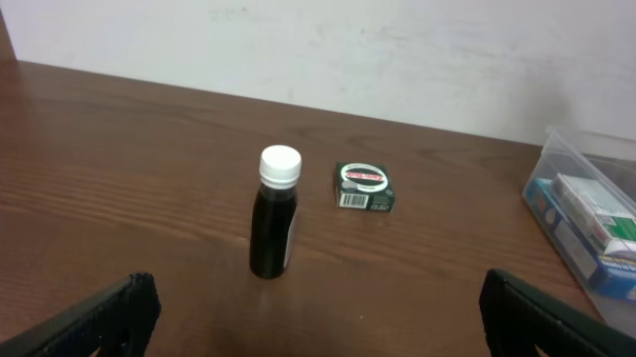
What distance along the pointing axis separates the jaws from the dark green Zam-Buk box seen at 364,190? Report lengths in centimeters.
approximately 26.1 centimeters
Depth to the container seen at 584,194, please. Report lengths in centimeters.
approximately 36.3 centimeters
In order to align with the container seen at 584,194, should the arm translate left or right?
right
